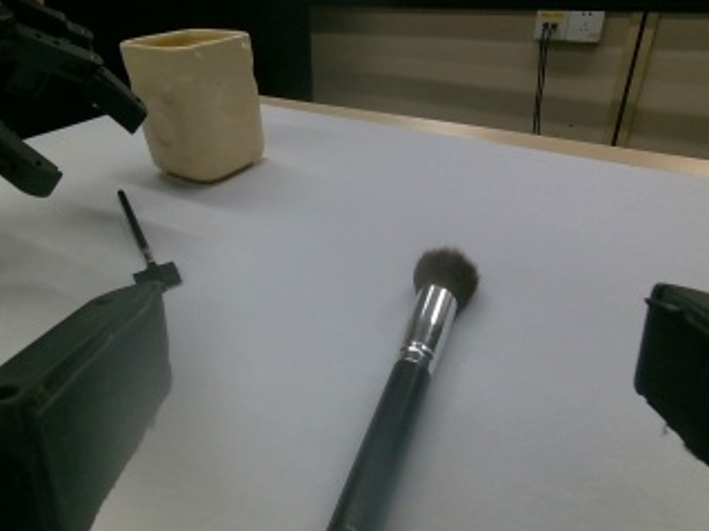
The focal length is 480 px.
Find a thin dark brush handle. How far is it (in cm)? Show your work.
Location: (363, 501)
Edges: (363, 443), (400, 458)
Size in the image = √((400 − 363)² + (458 − 443)²) = 40 px
Real size ≈ 1.4 cm
Depth = focal length × real size / size in the image = 480 × 1.4 / 40 = 16.8 cm
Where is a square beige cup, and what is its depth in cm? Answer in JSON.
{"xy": [190, 65], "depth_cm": 35.3}
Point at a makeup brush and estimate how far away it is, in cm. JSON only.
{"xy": [445, 272], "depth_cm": 24.4}
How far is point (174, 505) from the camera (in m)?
0.17
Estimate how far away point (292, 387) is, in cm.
21.5
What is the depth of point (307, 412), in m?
0.20
